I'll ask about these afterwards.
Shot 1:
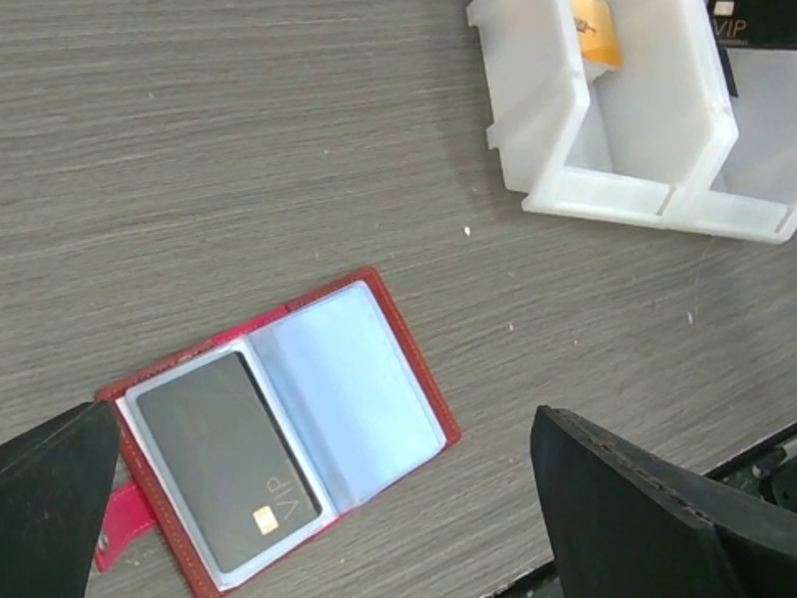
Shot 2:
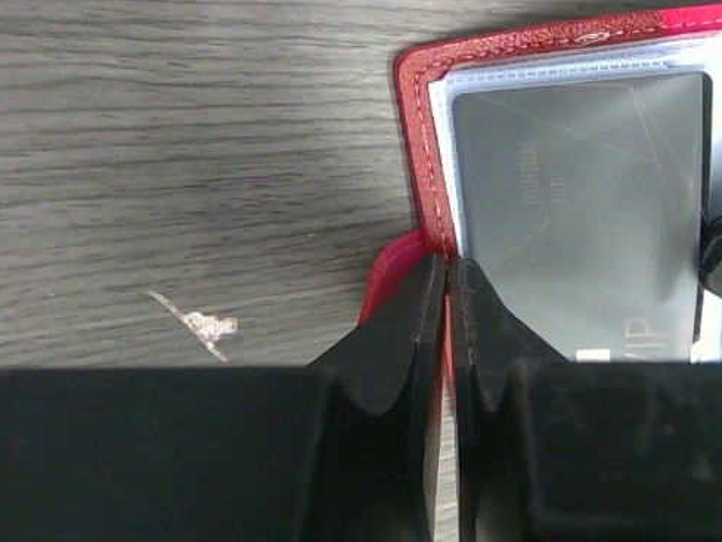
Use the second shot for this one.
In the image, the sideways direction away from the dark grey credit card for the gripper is left.
